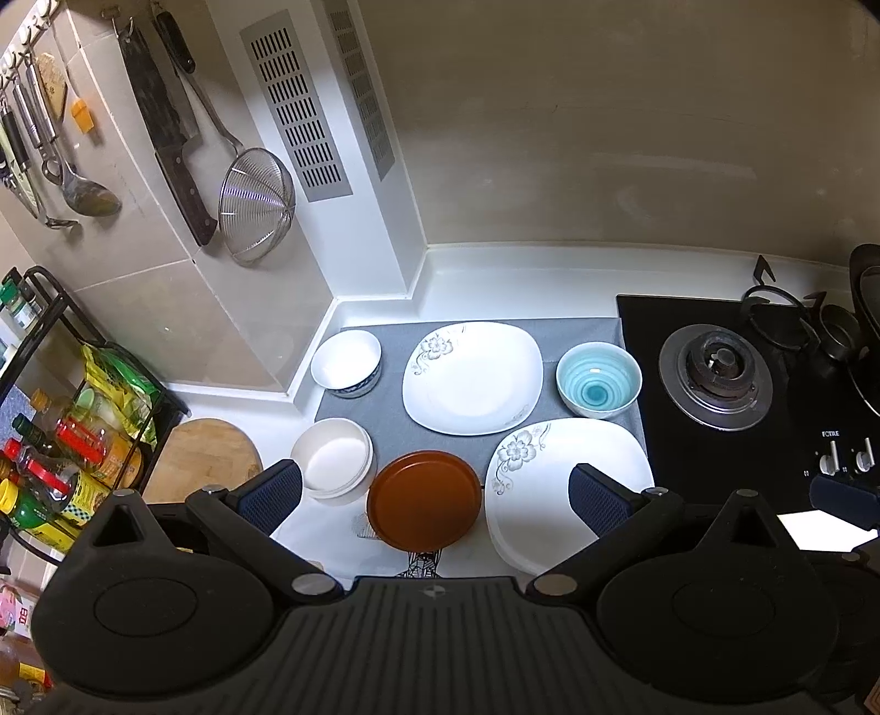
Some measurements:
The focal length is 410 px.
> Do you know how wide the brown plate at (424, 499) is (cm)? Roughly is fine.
My estimate is 15 centimeters.
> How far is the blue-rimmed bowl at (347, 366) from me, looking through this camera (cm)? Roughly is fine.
64 centimeters.
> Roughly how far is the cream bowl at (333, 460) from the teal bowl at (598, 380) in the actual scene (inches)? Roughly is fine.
I'd say 16 inches.
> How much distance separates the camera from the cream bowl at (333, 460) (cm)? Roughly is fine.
It's 59 centimeters away.
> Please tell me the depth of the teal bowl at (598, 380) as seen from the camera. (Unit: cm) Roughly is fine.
Depth: 58 centimeters.
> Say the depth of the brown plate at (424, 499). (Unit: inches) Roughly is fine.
About 21 inches.
